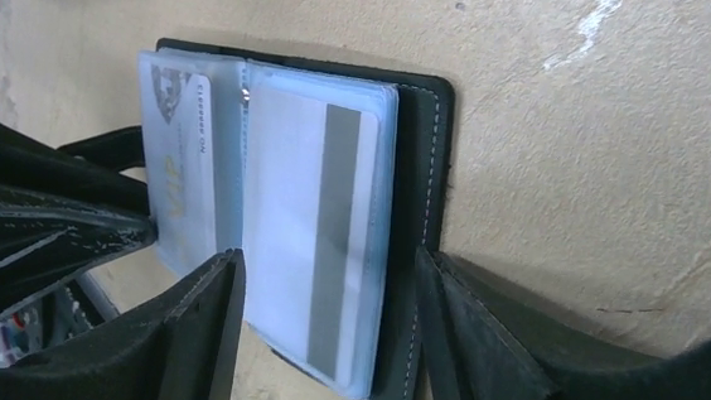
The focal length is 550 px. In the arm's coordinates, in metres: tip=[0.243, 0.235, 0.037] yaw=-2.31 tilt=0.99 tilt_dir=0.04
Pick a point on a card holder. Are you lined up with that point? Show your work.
Card holder: at (426, 92)
Where the gripper would land if it went straight down: (356, 230)
Offset right in the picture ≈ 0.015 m
Offset up in the picture ≈ 0.039 m
Picture right, in the arm's axes = (cos(yaw), sin(yaw)) = (cos(-2.31), sin(-2.31)) = (-0.674, -0.739)
Picture up, in the arm's axes = (-sin(yaw), cos(yaw)) = (0.739, -0.674)
Move = offset right × picture right + offset up × picture up = 0.015 × (-0.674, -0.739) + 0.039 × (0.739, -0.674) = (0.019, -0.037) m
Goal = tip + move = (0.243, 0.235) + (0.019, -0.037) = (0.262, 0.198) m
Distance to move = √(0.019² + (-0.037)²) = 0.042 m
Lined up (within 0.02 m)? 0.042 ≥ 0.02, so no
